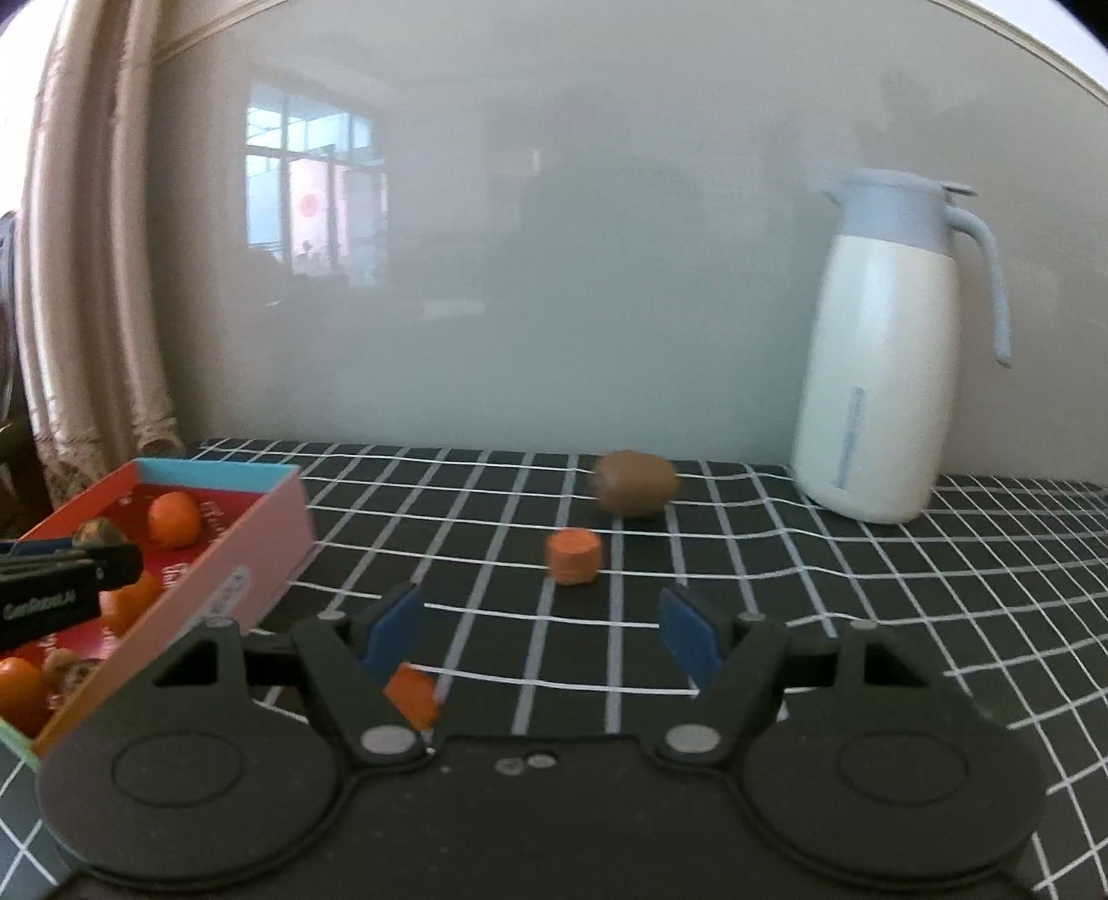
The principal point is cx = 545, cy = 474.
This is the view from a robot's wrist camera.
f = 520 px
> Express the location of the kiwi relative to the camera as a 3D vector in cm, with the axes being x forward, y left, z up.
34.0, -6.2, -0.7
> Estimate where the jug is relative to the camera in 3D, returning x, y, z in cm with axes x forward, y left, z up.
30.3, -23.5, 5.8
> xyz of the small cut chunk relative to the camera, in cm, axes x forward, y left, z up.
28.5, -1.6, -4.6
